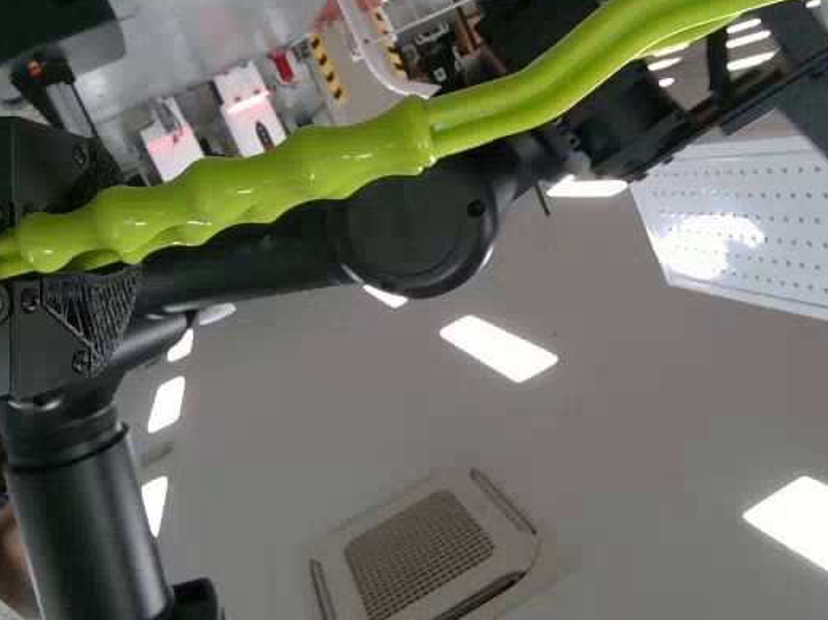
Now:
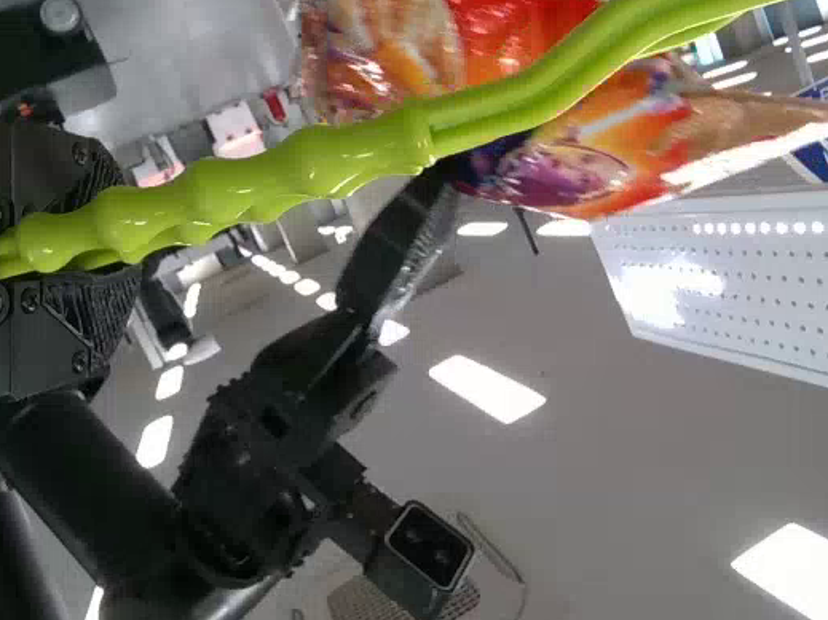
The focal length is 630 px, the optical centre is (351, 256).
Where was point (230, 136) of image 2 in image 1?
[238, 97]
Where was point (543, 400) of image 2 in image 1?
[555, 360]
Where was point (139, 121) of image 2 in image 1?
[147, 82]
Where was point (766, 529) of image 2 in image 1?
[779, 482]
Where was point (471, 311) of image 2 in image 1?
[482, 272]
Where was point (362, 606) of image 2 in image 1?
[379, 556]
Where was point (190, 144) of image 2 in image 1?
[198, 105]
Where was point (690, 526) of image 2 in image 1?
[702, 481]
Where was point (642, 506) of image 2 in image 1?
[654, 461]
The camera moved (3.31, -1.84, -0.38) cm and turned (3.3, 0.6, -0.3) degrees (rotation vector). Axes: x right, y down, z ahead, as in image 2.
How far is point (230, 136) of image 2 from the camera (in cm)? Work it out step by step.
Same point in image 1: (238, 97)
Lens distortion: small
With the camera's turn undone = (238, 97) rotated by (-3.3, -0.6, 0.3) degrees = (233, 134)
Disparity in x = 233 - 230 = 3 px, too small to triangulate
Estimated depth ~ 575.3 cm
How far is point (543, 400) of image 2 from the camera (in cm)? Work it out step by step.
Same point in image 1: (555, 360)
Lens distortion: small
With the camera's turn undone = (555, 360) rotated by (-3.3, -0.6, 0.3) degrees = (549, 398)
Disparity in x = 549 - 543 = 6 px, too small to triangulate
Estimated depth ~ 314.9 cm
